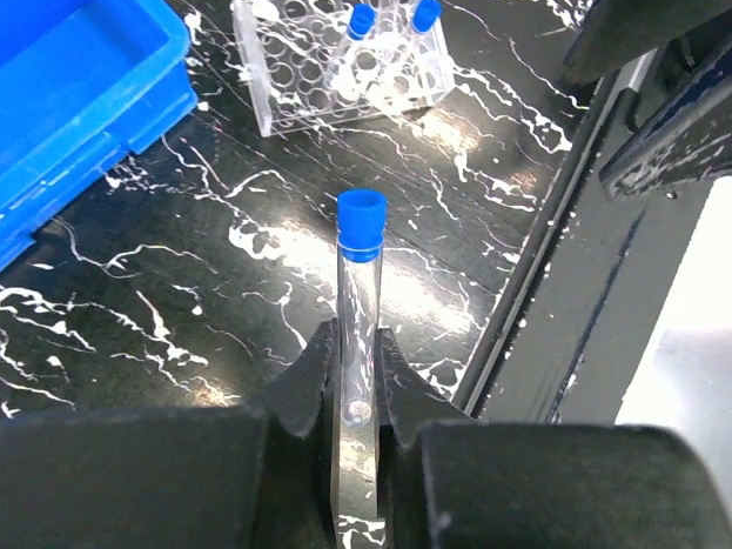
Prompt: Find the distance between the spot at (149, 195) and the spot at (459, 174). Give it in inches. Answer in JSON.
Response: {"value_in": 8.7}

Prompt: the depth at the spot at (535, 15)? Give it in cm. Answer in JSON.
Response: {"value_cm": 36.8}

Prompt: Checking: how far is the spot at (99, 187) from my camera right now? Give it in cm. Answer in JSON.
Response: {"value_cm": 29.0}

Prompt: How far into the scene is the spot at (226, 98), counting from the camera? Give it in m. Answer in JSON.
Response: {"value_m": 0.309}

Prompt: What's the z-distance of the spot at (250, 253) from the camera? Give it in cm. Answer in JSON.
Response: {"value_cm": 31.3}

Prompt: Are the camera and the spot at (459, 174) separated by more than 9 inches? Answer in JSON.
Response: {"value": true}

